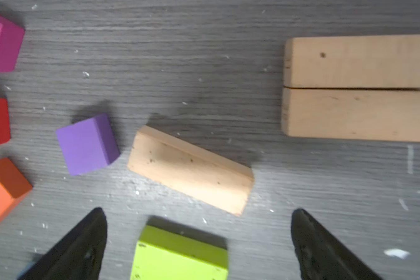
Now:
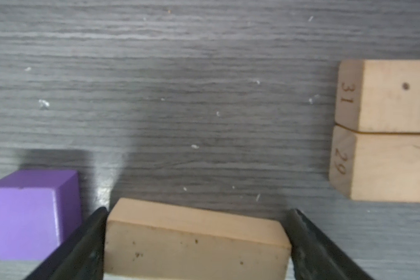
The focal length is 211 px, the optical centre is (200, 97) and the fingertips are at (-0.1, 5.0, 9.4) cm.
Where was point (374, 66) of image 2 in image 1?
[300, 41]
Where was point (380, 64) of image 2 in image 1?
[304, 40]
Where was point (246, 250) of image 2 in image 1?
[223, 174]
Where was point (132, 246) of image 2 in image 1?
[148, 154]
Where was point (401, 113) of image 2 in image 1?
[321, 74]
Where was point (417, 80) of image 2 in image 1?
[330, 50]
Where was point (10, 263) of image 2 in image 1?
[63, 184]
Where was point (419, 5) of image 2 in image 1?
out of view
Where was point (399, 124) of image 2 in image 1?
[320, 82]
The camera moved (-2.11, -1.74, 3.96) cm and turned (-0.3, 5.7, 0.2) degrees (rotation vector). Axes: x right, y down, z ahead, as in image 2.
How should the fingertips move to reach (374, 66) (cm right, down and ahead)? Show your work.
Match in image 1: (300, 41)
Lens distortion: small
Without the rotation = (300, 41) rotated by (0.3, -5.7, -0.2) degrees = (275, 42)
Disparity in x = 275 - 374 = -99 px
Pixels from centre = 275 - 200 = 75 px
Depth = (focal length * move right - pixels from centre * move ahead) / disparity = (211 * (-2.11) - 75 * 3.96) / (-99) = (-445.21 - 297) / (-99) = -742.21 / (-99) = 7.5 cm
Right of the camera = (x - centre x) * depth / focal length = (374 - 200) * 7.5 / 211 = 6.2 cm
Down from the camera = (y - centre y) * depth / focal length = (66 - 97) * 7.5 / 211 = -1.1 cm
From the fingertips = (right, down, depth) - fingertips = (6.2, -1.1, 7.5) - (-0.1, 5.0, 9.4) = (6.3, -6.1, -1.9) cm
If I closed now, would that point be between the fingertips? no
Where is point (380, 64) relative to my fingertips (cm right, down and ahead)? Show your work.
Match in image 1: (304, 40)
Lens distortion: small
Without the rotation = (304, 40) rotated by (0.3, -5.7, -0.2) degrees = (279, 41)
Disparity in x = 279 - 380 = -101 px
Pixels from centre = 279 - 200 = 79 px
Depth = (focal length * move right - pixels from centre * move ahead) / disparity = (211 * (-2.11) - 79 * 3.96) / (-101) = (-445.21 - 312.84) / (-101) = -758.05 / (-101) = 7.5 cm
Right of the camera = (x - centre x) * depth / focal length = (380 - 200) * 7.5 / 211 = 6.4 cm
Down from the camera = (y - centre y) * depth / focal length = (64 - 97) * 7.5 / 211 = -1.2 cm
From the fingertips = (right, down, depth) - fingertips = (6.4, -1.2, 7.5) - (-0.1, 5.0, 9.4) = (6.5, -6.2, -1.9) cm
If I closed now, would that point be between the fingertips? no
